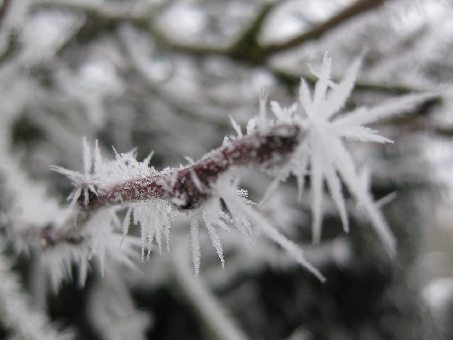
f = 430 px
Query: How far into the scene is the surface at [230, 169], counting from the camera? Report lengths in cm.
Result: 6.9 centimeters
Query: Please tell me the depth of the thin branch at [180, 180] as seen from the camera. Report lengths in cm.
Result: 7.3 centimeters
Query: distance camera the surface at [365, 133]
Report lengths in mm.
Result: 72 millimeters
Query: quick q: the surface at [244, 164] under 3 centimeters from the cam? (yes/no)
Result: no
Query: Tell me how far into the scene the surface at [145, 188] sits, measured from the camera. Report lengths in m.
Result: 0.078 meters
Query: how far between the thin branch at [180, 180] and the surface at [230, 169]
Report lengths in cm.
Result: 1.0 centimeters
